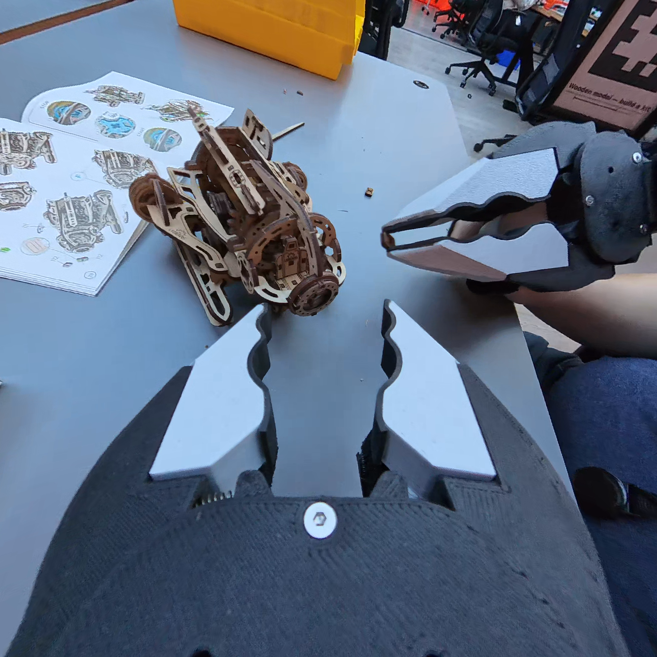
How far is point (199, 622) from where the picture was taken?
[1] 18 mm
[2] 40 mm
=> 2
Estimate the camera's range to point (245, 556).
[1] 126 mm
[2] 76 mm
[3] 46 mm
=> 3
I'd like to know which is nearer the camera: point (142, 60) or point (483, 287).
[1] point (142, 60)
[2] point (483, 287)
=> 2
Guess how far point (401, 87) is from the lens.
[1] 530 mm
[2] 1073 mm
=> 1
Guess how far point (462, 73) is from the lens.
[1] 3726 mm
[2] 8616 mm
[3] 5666 mm
=> 1
